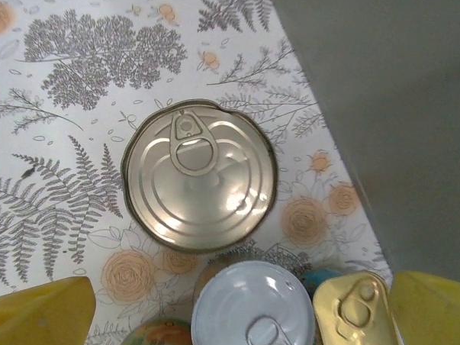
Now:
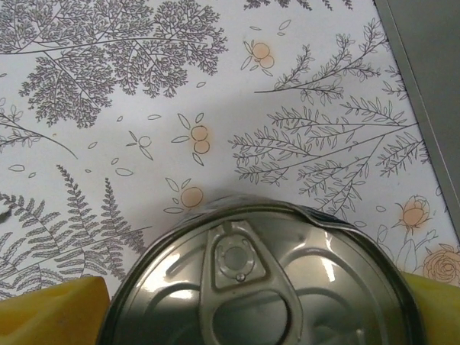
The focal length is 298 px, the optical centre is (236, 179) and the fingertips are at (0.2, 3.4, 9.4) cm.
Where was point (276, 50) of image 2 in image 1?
[220, 57]
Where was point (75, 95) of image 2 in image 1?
[82, 88]
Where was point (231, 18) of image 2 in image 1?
[189, 37]
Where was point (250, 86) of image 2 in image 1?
[203, 80]
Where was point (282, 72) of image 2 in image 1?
[225, 71]
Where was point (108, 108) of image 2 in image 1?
[105, 96]
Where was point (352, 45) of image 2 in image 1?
[271, 53]
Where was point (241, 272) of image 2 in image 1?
[189, 132]
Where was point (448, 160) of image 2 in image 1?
[339, 127]
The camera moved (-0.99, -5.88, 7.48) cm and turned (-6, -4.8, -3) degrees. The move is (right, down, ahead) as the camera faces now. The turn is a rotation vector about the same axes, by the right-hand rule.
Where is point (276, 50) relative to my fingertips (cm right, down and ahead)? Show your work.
In image 1: (220, 57)
Lens distortion: small
Without the rotation = (220, 57) rotated by (6, 4.8, 3) degrees = (252, 19)
Disparity in y = 19 - 50 = -31 px
Pixels from centre = 19 - 179 = -160 px
Depth = (focal length · move down - pixels from centre · move ahead) / disparity = (298 · (-5.88) - (-160) · 7.48) / (-31) = (-1752.24 - (-1196.8)) / (-31) = -555.44 / (-31) = 17.9 cm
Right of the camera = (x - centre x) · depth / focal length = (276 - 236) · 17.9 / 298 = 2.4 cm
Down from the camera = (y - centre y) · depth / focal length = (50 - 179) · 17.9 / 298 = -7.7 cm
Offset = (right, down, depth) - fingertips = (2.4, -7.7, 17.9) - (0.2, 3.4, 9.4) = (2.2, -11.1, 8.5) cm
Between the fingers? no
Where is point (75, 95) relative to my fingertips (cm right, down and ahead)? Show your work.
In image 1: (82, 88)
Lens distortion: small
Without the rotation = (82, 88) rotated by (6, 4.8, 3) degrees = (113, 49)
Disparity in y = 49 - 95 = -46 px
Pixels from centre = 49 - 179 = -130 px
Depth = (focal length · move down - pixels from centre · move ahead) / disparity = (298 · (-5.88) - (-130) · 7.48) / (-46) = (-1752.24 - (-972.4)) / (-46) = -779.84 / (-46) = 17.0 cm
Right of the camera ≈ -9.3 cm
Down from the camera ≈ -4.9 cm
Offset = (right, down, depth) - fingertips = (-9.3, -4.9, 17.0) - (0.2, 3.4, 9.4) = (-9.5, -8.3, 7.6) cm
Between the fingers? no
